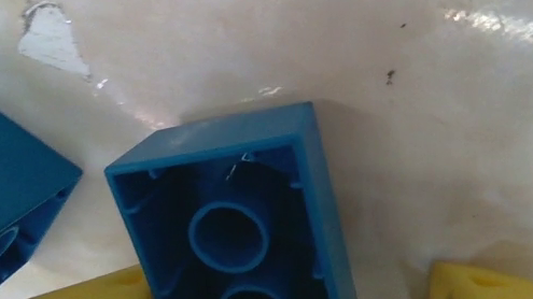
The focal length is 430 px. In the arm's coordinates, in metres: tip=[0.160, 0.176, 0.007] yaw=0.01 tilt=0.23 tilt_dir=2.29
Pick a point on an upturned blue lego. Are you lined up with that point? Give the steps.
Upturned blue lego: pixel (242, 243)
Spot straight below the gripper: (308, 278)
Offset right in the image ≈ -0.010 m
Offset up in the image ≈ 0.017 m
Image right, in the arm's axes = (cos(yaw), sin(yaw)) = (cos(0.01), sin(0.01)) = (1.000, 0.010)
Image up, in the arm's axes = (-sin(yaw), cos(yaw)) = (-0.010, 1.000)
Move = offset right * image right + offset up * image up = -0.010 * (1.000, 0.010) + 0.017 * (-0.010, 1.000) = (-0.010, 0.017) m
Goal = tip + move = (0.160, 0.176) + (-0.010, 0.017) = (0.150, 0.193) m
Length of the move = sqrt((-0.010)^2 + 0.017^2) = 0.01972 m
Lined up (within 0.02 m)? 0.01972 < 0.02, so yes
